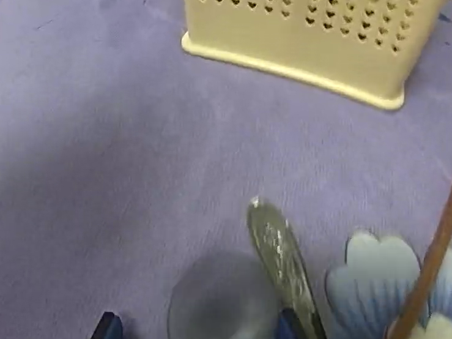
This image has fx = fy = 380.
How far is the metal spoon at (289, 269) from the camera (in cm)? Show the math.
Real span ~ 1.4 cm
Opposite edges: (269, 278), (304, 264)
Span in pixels = sqrt((304 - 269)**2 + (278 - 264)**2) = 38 px
Distance from the camera = focal length * real span / span in pixels = 380 * 1.4 / 38 = 14.0 cm
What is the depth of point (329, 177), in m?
0.16
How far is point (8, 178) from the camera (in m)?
0.16
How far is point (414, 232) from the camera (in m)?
0.14
